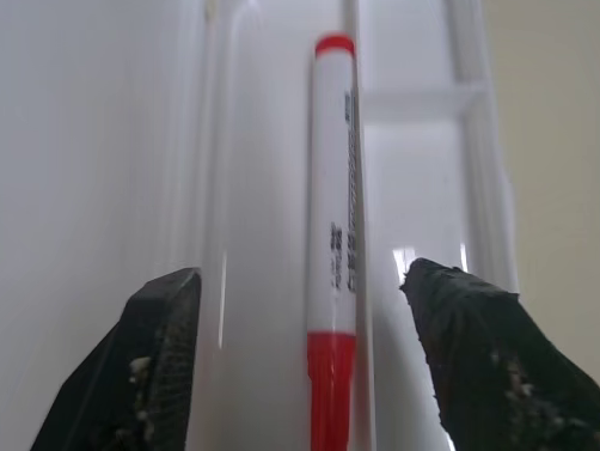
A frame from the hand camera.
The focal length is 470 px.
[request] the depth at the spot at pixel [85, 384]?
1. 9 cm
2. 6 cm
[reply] 2. 6 cm
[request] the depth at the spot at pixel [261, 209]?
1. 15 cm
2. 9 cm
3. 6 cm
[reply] 1. 15 cm
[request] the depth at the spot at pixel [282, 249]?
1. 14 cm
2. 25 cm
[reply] 1. 14 cm
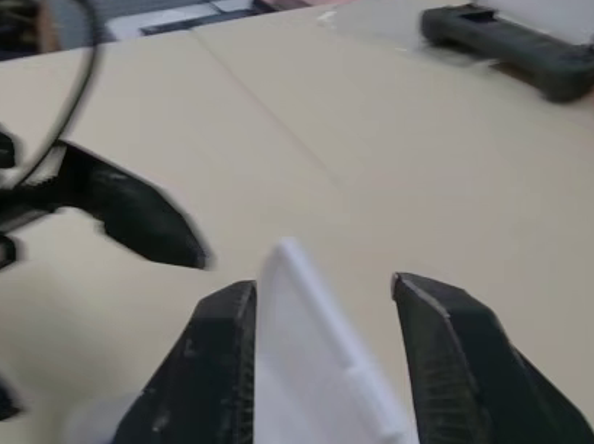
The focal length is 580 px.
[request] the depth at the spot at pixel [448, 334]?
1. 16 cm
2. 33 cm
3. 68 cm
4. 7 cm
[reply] 4. 7 cm
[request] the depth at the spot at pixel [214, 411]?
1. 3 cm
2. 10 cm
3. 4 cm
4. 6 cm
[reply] 4. 6 cm
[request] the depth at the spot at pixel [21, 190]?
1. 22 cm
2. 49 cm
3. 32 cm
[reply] 1. 22 cm
